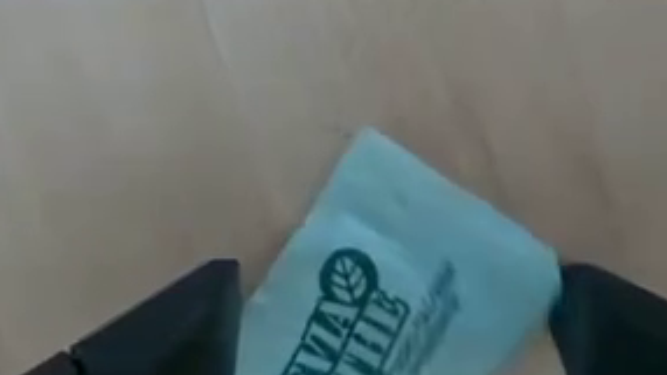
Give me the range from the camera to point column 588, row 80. Point column 588, row 80 is at a depth of 9.1 cm.
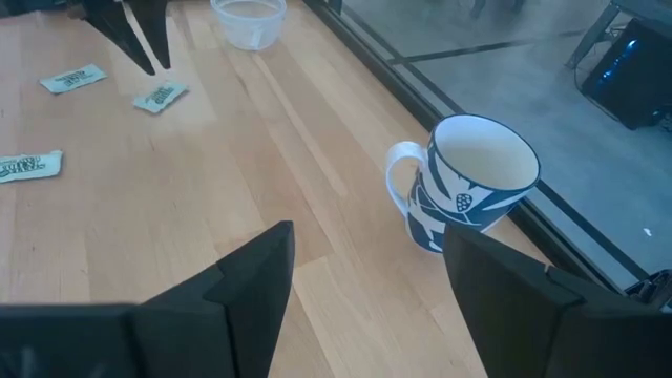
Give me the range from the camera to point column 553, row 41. Point column 553, row 41 is at a depth of 316.5 cm.
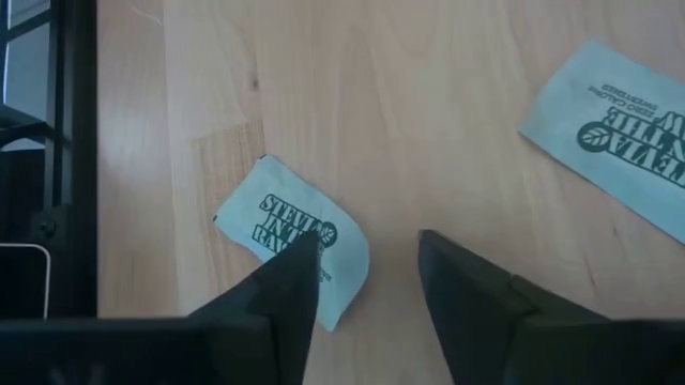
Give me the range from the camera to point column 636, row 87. Point column 636, row 87 is at a depth of 9.4 cm.
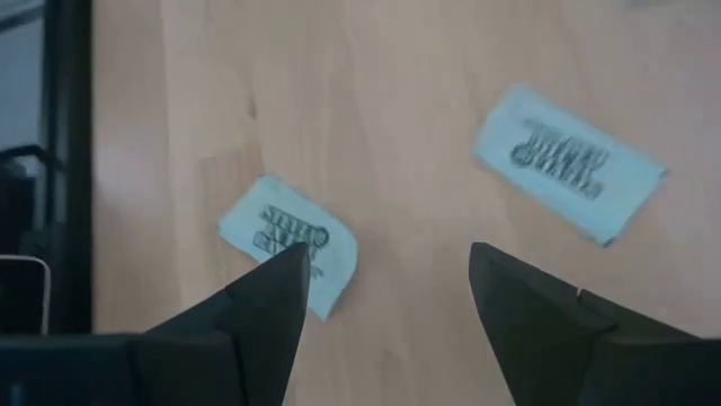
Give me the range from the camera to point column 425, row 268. Point column 425, row 268 is at a depth of 13.2 cm.
